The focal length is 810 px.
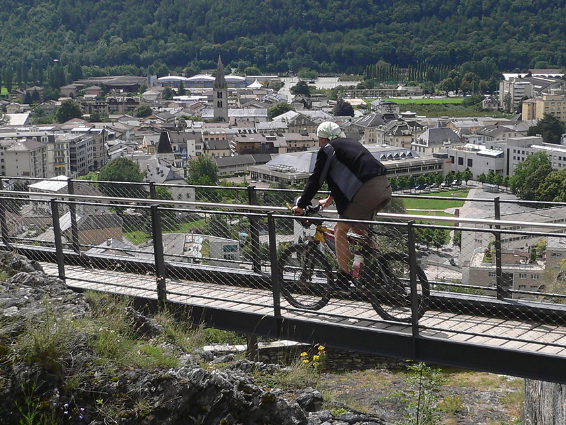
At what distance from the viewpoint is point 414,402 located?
759 cm

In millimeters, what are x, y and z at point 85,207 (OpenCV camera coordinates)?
(-1916, -45, 8119)

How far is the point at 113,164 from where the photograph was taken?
67800 millimetres

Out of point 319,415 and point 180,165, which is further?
point 180,165

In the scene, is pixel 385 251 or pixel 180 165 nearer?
pixel 385 251

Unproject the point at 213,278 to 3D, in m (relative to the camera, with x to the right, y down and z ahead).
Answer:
(-0.56, 0.54, 6.67)

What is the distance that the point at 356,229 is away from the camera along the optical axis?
548 cm

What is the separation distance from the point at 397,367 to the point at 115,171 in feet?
183

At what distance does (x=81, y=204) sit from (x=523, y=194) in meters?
59.3

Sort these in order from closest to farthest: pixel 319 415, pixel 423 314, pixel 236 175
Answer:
pixel 319 415, pixel 423 314, pixel 236 175

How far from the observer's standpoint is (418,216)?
573 cm

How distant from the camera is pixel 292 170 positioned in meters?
57.8

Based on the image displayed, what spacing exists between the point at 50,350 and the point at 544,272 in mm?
5174

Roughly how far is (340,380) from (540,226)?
25.8 feet

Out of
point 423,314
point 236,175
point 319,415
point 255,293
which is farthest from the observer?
point 236,175

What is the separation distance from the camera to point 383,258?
5295mm

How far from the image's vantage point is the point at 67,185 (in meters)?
10.0

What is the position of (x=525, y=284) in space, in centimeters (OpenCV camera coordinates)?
(190, 56, 621)

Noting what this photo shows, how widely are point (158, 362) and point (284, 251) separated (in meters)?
1.79

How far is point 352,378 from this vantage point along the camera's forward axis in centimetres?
1246

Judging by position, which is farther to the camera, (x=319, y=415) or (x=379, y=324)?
(x=379, y=324)

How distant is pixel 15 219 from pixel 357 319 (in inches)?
163

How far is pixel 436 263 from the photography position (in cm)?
583
